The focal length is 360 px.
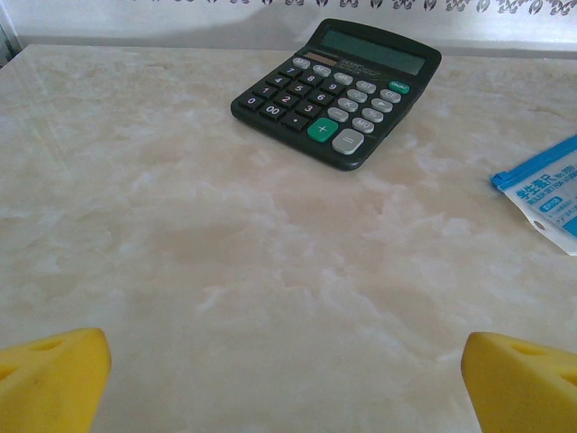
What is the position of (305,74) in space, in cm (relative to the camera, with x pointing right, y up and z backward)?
(1.9, 12.3, -30.0)

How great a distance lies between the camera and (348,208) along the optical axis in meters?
0.227

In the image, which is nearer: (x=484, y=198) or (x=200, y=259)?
(x=200, y=259)

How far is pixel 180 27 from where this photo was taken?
39.2cm

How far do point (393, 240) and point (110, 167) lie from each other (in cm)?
19.6

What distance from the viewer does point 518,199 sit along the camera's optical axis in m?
0.231

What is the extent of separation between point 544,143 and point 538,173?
0.054 metres

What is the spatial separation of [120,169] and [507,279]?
0.826 feet

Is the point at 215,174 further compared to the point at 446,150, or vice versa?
the point at 446,150

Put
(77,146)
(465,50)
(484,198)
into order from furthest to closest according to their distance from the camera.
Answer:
(465,50) > (77,146) > (484,198)

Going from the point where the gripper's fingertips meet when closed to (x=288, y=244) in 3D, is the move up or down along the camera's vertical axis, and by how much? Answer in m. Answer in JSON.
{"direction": "up", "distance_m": 0.020}

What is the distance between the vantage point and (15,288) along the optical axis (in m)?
0.180

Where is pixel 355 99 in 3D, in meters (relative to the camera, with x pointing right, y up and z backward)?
(0.057, 0.094, -0.277)

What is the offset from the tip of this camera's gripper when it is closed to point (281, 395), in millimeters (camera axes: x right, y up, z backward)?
(-1, -40, -56)

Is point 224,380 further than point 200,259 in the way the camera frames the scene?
No

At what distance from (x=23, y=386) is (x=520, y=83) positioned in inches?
17.45

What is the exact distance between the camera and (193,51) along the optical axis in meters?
0.380

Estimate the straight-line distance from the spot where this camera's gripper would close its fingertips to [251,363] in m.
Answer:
0.073

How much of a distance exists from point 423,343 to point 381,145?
158mm

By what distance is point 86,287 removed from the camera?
18.2cm

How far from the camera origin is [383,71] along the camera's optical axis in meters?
0.296

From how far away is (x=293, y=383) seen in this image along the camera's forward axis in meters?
0.153

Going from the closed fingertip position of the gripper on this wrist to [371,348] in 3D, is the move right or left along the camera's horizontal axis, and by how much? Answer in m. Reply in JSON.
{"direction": "right", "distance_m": 0.041}

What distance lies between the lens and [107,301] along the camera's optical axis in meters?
0.177

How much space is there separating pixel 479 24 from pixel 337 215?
1.121ft

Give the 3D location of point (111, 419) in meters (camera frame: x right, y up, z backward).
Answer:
(-0.069, -0.080, -0.141)

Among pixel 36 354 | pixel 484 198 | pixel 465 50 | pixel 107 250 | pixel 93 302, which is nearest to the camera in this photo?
pixel 36 354
